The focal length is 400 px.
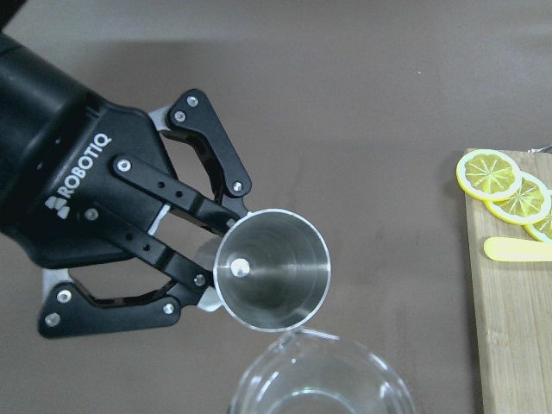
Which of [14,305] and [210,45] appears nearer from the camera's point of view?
[14,305]

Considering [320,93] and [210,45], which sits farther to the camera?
[210,45]

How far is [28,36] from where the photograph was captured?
1.788ft

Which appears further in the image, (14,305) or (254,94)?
(254,94)

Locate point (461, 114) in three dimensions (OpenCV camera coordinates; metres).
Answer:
(0.205, -0.102, 0.444)

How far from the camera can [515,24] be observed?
49.8 cm

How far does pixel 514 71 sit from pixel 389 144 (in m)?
0.18

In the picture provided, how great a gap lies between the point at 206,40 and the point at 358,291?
37.3 cm

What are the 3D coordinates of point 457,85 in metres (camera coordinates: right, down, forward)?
(0.209, -0.139, 0.462)

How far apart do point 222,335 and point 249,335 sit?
0.081 feet

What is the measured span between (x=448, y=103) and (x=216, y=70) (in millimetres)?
279

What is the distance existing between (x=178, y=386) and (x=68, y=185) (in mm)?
238

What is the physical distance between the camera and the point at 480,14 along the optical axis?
510 mm

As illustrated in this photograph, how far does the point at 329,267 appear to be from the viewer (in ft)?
0.52

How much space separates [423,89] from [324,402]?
35.1 cm

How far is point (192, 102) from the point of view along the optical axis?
187 millimetres

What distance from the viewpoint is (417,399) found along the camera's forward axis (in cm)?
32.5

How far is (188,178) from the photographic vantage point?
1.412 feet

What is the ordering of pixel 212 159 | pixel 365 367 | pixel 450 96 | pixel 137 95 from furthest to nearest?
pixel 137 95, pixel 450 96, pixel 365 367, pixel 212 159

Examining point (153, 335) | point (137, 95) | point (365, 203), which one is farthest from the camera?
point (137, 95)

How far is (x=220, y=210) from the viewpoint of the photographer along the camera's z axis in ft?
0.61

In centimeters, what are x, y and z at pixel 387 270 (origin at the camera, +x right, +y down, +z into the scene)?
(10.3, 6.1, 37.3)

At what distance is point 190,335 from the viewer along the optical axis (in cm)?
35.8
